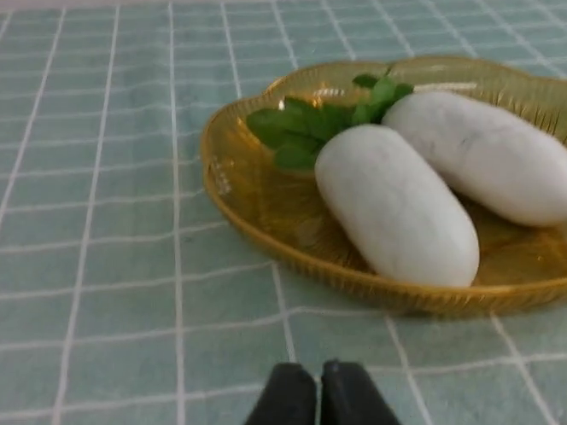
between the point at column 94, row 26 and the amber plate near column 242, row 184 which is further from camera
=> the point at column 94, row 26
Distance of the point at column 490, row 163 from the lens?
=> roughly 38.6 cm
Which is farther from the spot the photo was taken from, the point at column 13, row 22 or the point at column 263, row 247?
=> the point at column 13, row 22
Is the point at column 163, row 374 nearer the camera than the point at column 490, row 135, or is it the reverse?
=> the point at column 163, row 374
